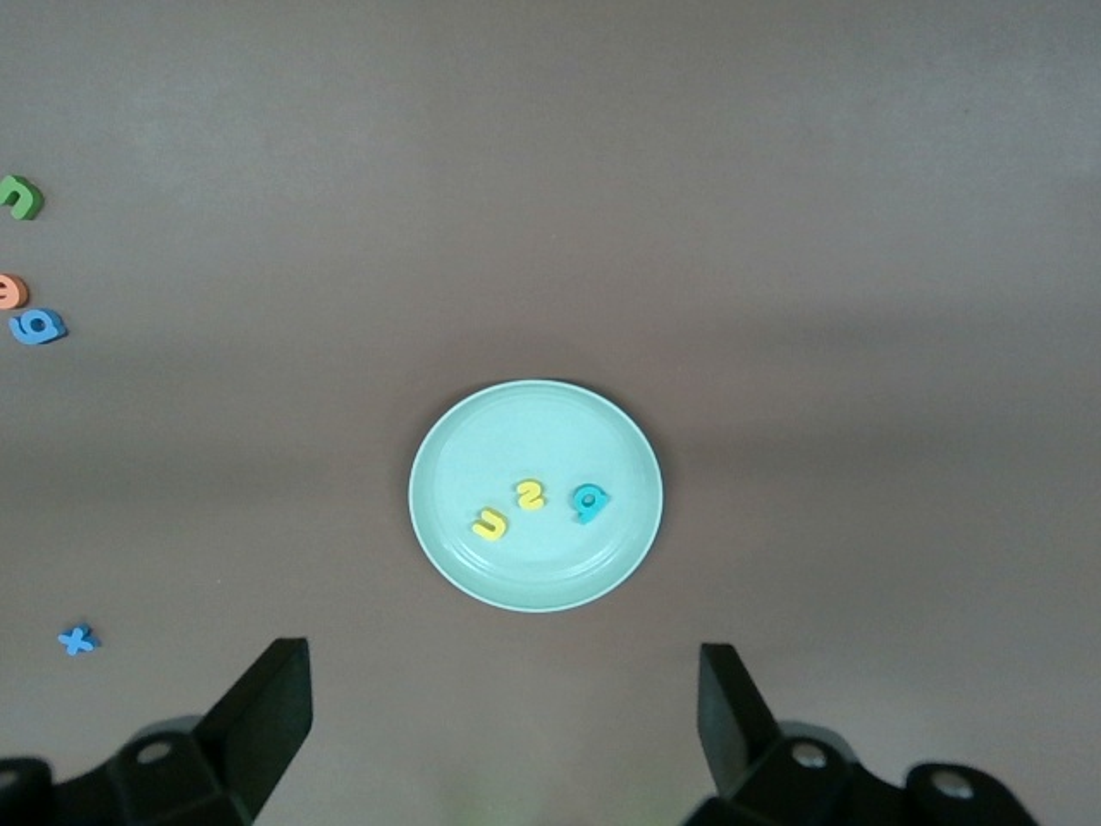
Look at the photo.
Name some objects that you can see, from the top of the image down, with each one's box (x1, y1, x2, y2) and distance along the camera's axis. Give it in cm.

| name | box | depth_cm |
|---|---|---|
| orange letter | [0, 274, 29, 310] | 48.7 |
| blue letter | [9, 308, 67, 346] | 50.0 |
| turquoise plate | [409, 380, 662, 613] | 53.6 |
| yellow letter | [516, 480, 545, 511] | 53.7 |
| blue letter | [573, 484, 609, 525] | 53.8 |
| yellow letter | [471, 508, 507, 540] | 54.3 |
| blue plus sign | [58, 625, 100, 656] | 57.7 |

